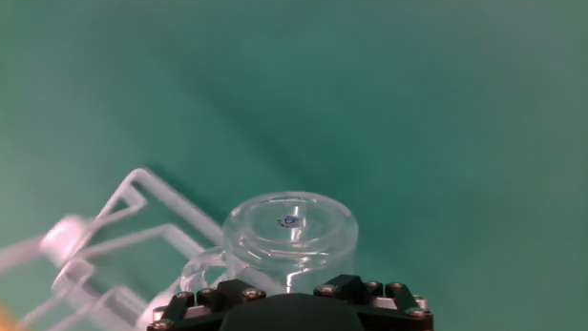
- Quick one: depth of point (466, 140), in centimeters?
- 39 cm
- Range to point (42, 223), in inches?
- 18 in
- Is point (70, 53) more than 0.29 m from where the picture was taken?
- yes
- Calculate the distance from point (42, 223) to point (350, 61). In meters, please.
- 0.35 m
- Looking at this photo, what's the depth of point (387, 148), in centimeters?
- 40 cm
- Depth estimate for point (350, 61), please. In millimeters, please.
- 402 mm
